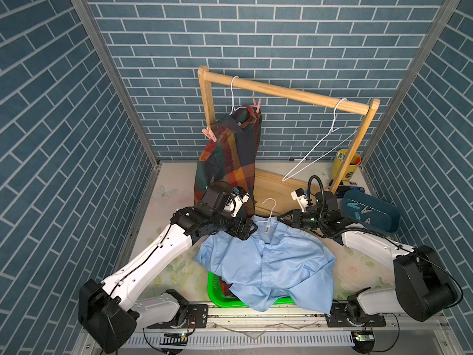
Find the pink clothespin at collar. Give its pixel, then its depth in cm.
(258, 106), 88.0 cm
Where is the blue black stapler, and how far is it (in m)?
(339, 193), 1.067 m
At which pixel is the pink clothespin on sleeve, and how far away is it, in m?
(208, 133), 0.664 m
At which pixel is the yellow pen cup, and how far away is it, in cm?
(341, 156), 108.3 cm
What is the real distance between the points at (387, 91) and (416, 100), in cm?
12.2
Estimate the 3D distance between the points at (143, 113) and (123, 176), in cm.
31.2
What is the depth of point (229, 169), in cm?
83.9
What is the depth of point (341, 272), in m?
0.854
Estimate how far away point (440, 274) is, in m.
0.451
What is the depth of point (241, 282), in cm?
69.6
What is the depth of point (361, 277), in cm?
84.7
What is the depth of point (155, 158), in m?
1.231
